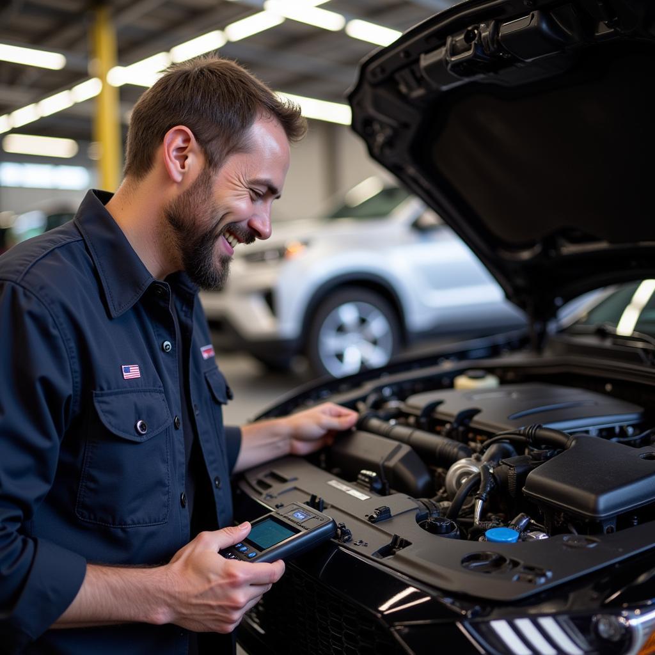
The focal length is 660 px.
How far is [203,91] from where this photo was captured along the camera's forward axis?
1321 mm

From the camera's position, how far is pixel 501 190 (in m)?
1.93

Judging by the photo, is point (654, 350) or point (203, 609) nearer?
point (203, 609)

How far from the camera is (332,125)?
47.8 feet

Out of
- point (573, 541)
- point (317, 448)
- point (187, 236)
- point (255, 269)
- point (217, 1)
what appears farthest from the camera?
point (217, 1)

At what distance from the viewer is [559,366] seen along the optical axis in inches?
77.4

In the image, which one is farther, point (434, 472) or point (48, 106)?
point (48, 106)

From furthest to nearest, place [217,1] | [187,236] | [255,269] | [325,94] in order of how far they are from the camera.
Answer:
[325,94] > [217,1] > [255,269] > [187,236]

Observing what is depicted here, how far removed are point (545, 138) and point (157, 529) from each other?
1.30 m

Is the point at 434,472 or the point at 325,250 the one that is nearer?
the point at 434,472

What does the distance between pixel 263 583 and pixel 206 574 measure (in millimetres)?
97

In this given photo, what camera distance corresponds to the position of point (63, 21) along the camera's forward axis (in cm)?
809

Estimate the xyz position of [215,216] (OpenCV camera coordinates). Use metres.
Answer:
(-0.22, -0.22, 1.31)

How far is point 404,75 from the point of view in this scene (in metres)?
1.65

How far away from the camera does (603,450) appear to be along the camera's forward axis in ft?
4.11

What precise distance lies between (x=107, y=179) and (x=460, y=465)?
716cm

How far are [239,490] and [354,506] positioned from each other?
0.38m

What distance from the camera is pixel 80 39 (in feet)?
28.9

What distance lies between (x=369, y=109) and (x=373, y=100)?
35 mm

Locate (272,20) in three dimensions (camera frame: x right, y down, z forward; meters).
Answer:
(-0.63, -3.51, 7.53)

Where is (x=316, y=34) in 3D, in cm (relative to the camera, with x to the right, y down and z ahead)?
(-14, -389, 874)

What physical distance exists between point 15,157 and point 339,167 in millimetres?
8955

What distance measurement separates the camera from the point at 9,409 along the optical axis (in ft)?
3.33
